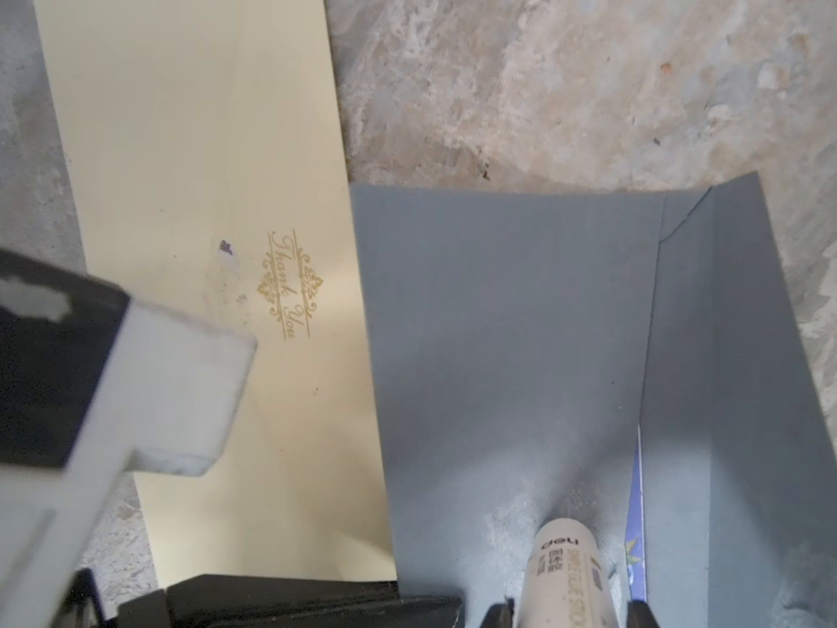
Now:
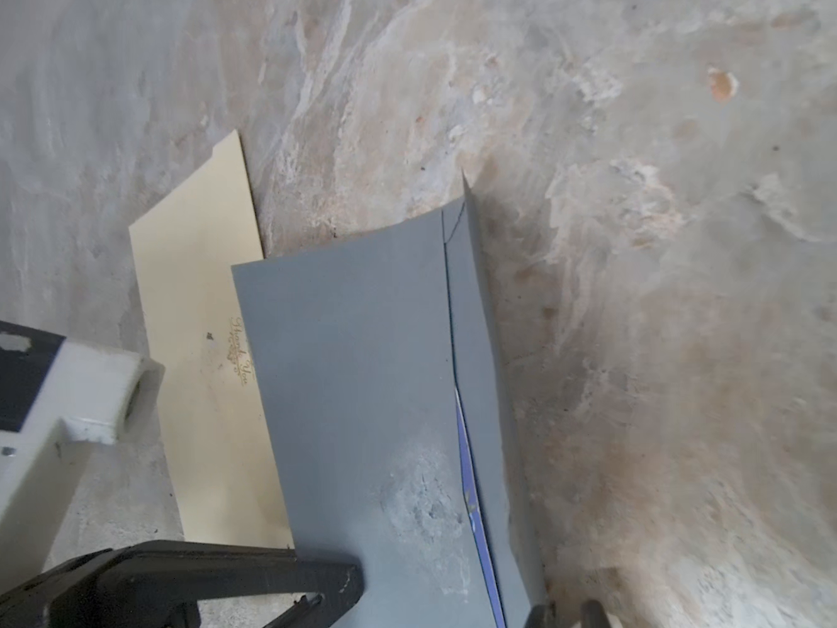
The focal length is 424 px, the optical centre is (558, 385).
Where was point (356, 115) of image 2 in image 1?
[559, 9]
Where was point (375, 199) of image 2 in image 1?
[568, 152]
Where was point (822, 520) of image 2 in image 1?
out of view
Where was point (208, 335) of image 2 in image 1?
[223, 245]
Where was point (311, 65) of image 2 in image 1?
out of view
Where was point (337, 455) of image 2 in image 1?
[460, 479]
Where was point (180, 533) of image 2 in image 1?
[119, 505]
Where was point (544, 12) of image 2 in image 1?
out of view
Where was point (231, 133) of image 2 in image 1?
out of view
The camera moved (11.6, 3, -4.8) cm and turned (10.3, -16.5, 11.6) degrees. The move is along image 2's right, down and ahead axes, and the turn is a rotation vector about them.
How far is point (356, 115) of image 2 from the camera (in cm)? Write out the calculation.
Match in image 1: (559, 9)
Lens distortion: small, but non-square pixels can throw off triangulation
Depth by eye: about 19.8 cm
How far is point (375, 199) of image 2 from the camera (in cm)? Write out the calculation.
Match in image 1: (568, 152)
Lens distortion: small, but non-square pixels can throw off triangulation
Depth by eye: about 19.3 cm
